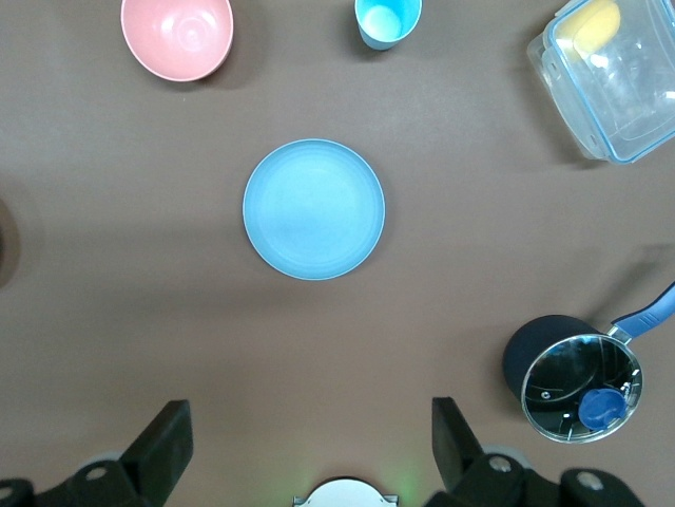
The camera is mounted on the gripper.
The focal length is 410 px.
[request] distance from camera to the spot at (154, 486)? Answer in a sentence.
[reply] The distance from the camera to the spot at (154, 486) is 11.9 cm.
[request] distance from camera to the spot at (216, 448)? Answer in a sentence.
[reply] The distance from the camera to the spot at (216, 448) is 68.2 cm.
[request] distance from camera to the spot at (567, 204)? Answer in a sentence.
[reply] The distance from the camera to the spot at (567, 204) is 59.2 cm.
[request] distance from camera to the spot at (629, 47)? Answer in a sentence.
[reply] The distance from the camera to the spot at (629, 47) is 50.1 cm.
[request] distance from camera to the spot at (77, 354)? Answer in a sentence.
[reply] The distance from the camera to the spot at (77, 354) is 64.3 cm.
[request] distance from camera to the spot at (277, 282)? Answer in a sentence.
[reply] The distance from the camera to the spot at (277, 282) is 61.8 cm.
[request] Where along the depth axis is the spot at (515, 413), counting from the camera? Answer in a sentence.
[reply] The depth of the spot at (515, 413) is 67.0 cm.
